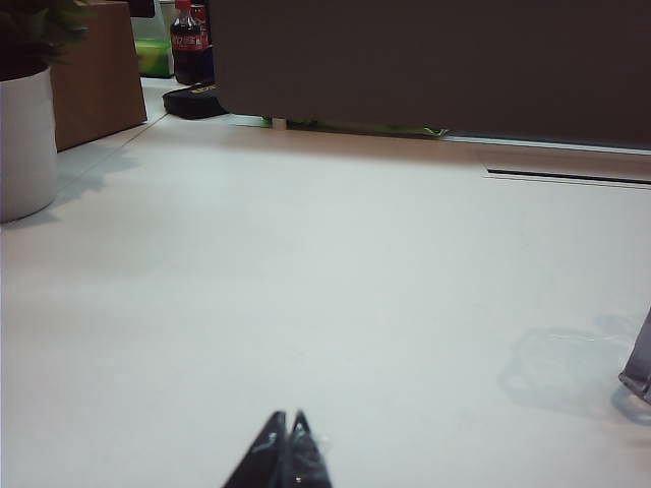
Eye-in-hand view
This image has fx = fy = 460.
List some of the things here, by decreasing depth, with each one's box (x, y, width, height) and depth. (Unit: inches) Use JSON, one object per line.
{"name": "cola bottle", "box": [170, 0, 38, 84], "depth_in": 37.1}
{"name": "black pouch", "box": [163, 80, 66, 39], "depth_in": 30.8}
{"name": "dark gray object", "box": [211, 0, 440, 146], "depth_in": 26.8}
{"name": "brown cardboard box", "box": [52, 1, 94, 149], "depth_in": 25.5}
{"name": "white plant pot", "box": [0, 67, 57, 156], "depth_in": 17.2}
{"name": "green potted plant", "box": [0, 0, 88, 222], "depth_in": 16.4}

